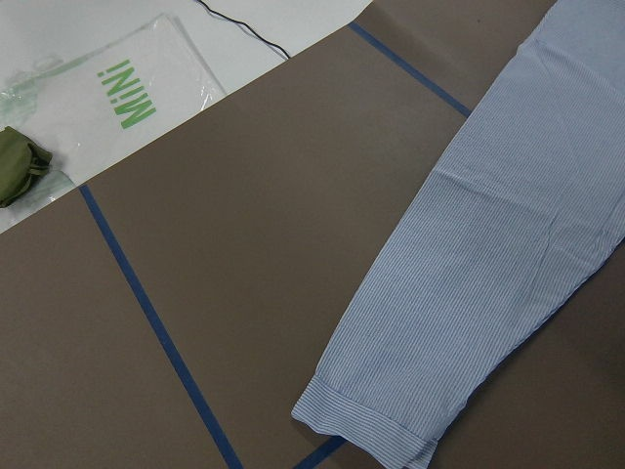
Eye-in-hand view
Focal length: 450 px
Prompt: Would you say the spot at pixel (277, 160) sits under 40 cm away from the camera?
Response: No.

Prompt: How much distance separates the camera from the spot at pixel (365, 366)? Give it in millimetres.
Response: Somewhere near 388 mm.

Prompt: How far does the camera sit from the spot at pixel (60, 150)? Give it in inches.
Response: The spot at pixel (60, 150) sits about 27.0 in away.

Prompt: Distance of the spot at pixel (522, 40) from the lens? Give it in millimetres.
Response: Its depth is about 547 mm.

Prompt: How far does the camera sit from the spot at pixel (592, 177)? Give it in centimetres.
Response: Roughly 44.9 cm from the viewpoint.

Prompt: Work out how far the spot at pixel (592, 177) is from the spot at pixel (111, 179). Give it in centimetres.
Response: Roughly 51.3 cm in a straight line.

